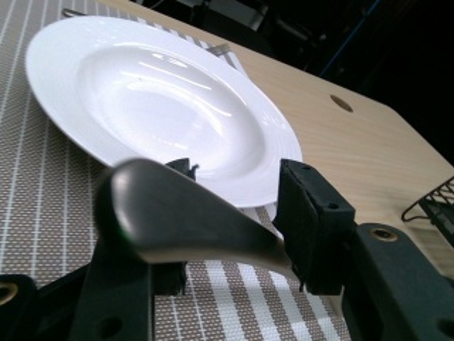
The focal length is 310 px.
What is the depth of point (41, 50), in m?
0.192
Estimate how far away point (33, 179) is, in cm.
16.7
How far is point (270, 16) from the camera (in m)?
1.888
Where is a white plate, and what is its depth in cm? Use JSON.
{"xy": [139, 95], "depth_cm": 26.1}
